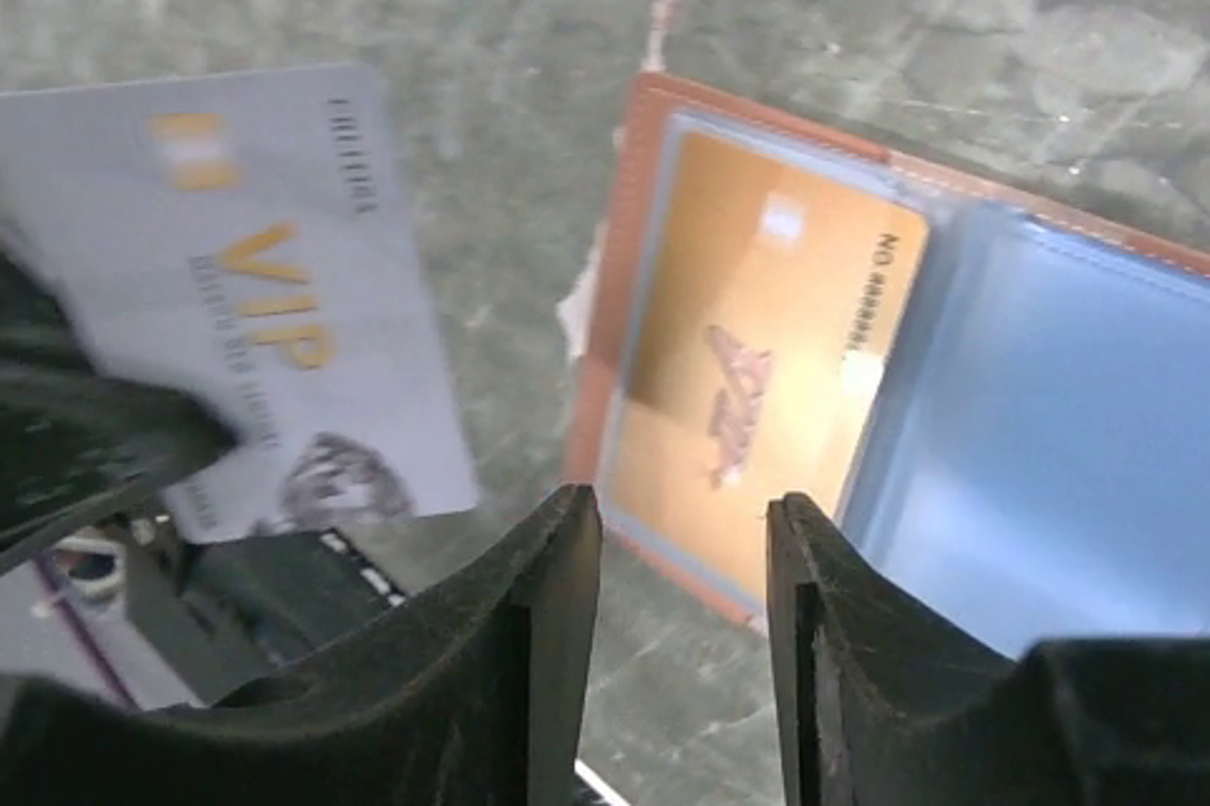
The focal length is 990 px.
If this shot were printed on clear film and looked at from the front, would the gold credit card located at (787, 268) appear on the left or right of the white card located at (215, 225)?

right

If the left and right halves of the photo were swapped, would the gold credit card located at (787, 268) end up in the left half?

yes

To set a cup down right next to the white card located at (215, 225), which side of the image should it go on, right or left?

left

